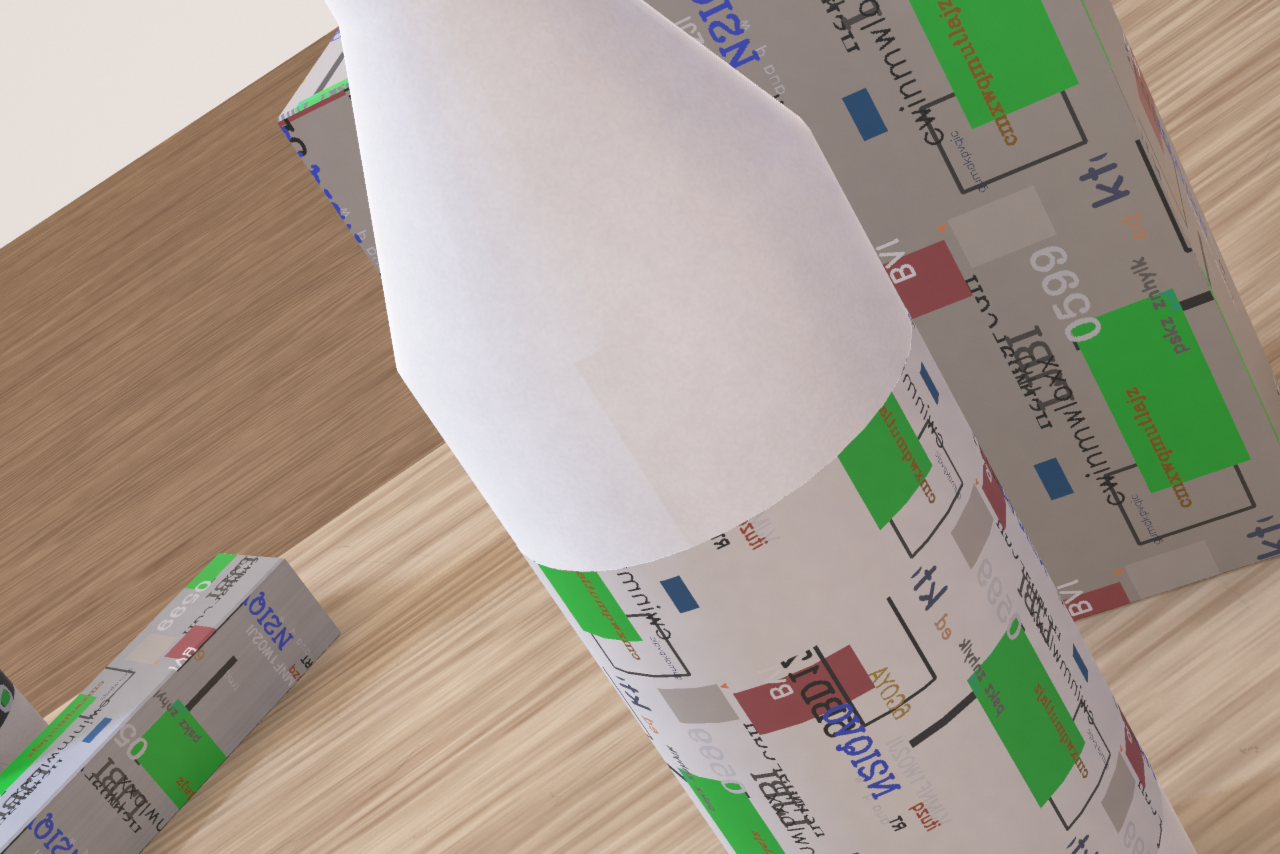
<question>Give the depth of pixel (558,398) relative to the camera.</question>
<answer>~0.283 metres</answer>
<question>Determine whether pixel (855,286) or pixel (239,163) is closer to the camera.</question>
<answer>Pixel (855,286)</answer>
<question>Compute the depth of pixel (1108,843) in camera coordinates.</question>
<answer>~0.339 metres</answer>
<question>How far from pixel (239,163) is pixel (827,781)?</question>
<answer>~3.860 metres</answer>
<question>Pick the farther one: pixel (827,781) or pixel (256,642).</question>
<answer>Pixel (256,642)</answer>
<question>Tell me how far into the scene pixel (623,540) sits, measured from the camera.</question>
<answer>~0.297 metres</answer>
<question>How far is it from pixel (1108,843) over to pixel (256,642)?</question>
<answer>~0.374 metres</answer>
